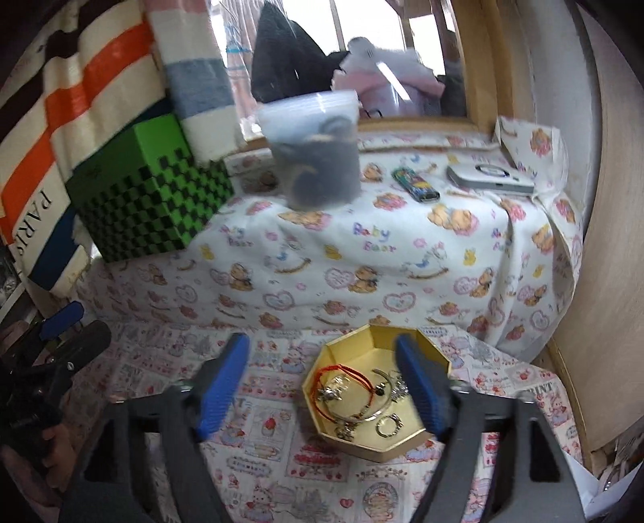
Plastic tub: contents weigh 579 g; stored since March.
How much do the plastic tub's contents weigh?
579 g
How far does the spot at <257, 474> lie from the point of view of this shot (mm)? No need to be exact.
About 158mm
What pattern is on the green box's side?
black and green checks
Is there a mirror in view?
yes
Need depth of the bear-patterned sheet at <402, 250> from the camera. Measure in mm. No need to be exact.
About 206mm
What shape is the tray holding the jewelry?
hexagonal
